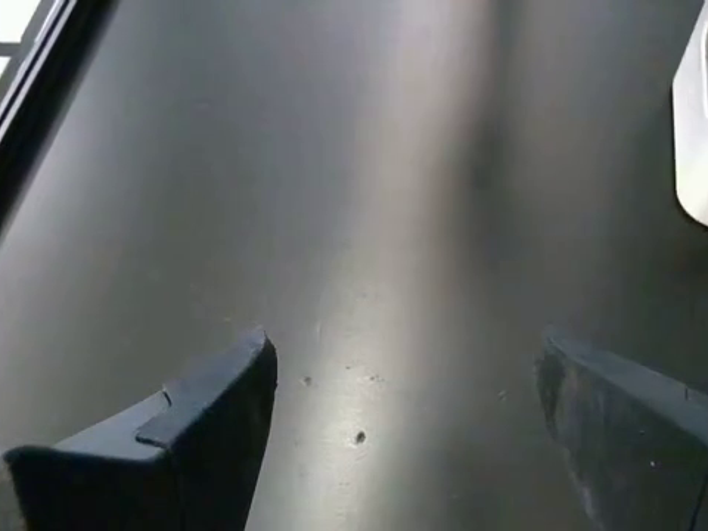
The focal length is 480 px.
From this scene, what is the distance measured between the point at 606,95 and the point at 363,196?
6.90 inches

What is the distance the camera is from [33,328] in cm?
32.7

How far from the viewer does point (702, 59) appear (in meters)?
0.251

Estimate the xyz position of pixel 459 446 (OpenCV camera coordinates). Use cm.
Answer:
(5.5, 9.5, 24.9)

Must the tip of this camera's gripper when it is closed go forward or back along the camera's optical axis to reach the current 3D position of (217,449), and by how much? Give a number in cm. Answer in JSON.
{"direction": "back", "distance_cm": 3.8}

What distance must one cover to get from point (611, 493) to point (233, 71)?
15.37 inches

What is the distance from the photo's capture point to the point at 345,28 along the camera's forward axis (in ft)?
1.252

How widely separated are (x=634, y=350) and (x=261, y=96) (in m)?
0.306

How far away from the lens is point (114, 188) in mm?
362

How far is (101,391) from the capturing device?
0.983 feet

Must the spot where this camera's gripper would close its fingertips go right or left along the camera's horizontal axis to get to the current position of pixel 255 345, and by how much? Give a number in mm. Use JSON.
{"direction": "left", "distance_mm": 31}

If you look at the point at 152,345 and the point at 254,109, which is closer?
the point at 152,345

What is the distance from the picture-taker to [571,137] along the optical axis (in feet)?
1.006

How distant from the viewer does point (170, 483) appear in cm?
5.8

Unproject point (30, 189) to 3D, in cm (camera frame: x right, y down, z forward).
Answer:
(-25.6, -6.0, 37.8)

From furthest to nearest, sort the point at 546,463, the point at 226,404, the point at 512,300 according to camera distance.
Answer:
the point at 512,300 > the point at 546,463 > the point at 226,404

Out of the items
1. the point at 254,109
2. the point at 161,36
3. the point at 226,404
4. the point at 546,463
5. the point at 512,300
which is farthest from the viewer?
the point at 161,36

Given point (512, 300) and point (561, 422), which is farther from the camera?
point (512, 300)

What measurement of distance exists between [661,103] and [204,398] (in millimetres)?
344

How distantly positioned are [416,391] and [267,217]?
0.152 m

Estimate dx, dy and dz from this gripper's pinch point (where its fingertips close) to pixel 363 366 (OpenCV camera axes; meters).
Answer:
(-0.006, 0.038, 0.165)

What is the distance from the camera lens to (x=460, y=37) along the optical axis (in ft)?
1.167

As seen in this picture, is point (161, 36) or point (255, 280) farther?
point (161, 36)

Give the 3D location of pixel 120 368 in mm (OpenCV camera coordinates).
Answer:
(-149, 65, 303)

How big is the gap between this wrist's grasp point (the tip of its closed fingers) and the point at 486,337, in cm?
17.3

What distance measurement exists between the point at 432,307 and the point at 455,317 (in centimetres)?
1.4

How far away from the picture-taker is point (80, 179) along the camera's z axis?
372 mm
